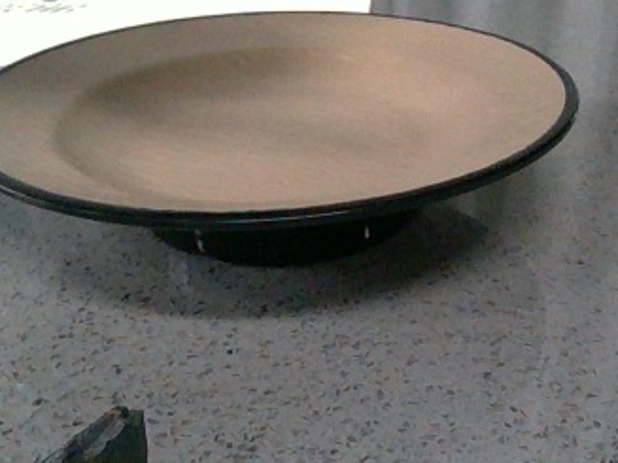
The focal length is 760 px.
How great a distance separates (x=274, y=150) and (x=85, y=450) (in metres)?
0.240

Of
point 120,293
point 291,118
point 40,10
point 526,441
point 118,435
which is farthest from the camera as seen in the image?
point 40,10

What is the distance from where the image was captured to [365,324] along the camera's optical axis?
9.21 inches

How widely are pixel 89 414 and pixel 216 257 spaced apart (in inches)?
3.31

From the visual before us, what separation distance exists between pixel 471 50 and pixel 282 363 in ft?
0.604

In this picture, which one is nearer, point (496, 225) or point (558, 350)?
point (558, 350)

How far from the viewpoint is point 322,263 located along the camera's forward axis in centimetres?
26.9

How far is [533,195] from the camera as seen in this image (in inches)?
12.17

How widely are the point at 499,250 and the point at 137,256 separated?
132 mm

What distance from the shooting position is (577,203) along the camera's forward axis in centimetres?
30.2

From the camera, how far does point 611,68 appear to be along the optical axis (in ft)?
1.518

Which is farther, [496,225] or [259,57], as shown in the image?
[259,57]

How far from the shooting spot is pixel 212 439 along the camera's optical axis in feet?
0.634

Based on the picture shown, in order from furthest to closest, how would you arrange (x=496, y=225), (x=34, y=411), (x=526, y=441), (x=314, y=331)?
(x=496, y=225) > (x=314, y=331) > (x=34, y=411) > (x=526, y=441)

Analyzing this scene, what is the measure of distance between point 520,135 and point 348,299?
0.079 m

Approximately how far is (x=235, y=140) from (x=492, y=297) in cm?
13.8

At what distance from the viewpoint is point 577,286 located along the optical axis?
0.246 meters

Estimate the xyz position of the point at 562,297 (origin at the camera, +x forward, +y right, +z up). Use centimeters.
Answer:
(24.1, 8.3, -2.2)

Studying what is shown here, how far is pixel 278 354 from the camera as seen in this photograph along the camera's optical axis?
0.223 metres

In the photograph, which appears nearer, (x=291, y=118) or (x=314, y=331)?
(x=314, y=331)

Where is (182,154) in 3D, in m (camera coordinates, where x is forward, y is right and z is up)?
(0.314, -0.051, 0.031)

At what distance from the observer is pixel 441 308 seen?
0.784 feet

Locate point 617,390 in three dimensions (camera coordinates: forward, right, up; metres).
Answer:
(0.200, 0.085, -0.044)
